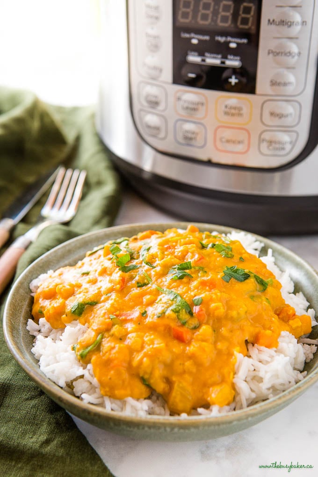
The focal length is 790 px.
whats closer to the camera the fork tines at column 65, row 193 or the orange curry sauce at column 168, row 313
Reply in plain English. Going with the orange curry sauce.
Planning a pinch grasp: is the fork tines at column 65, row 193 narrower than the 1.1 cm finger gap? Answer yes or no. no
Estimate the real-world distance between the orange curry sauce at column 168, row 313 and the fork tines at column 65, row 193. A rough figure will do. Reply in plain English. Straight line: 25 cm.
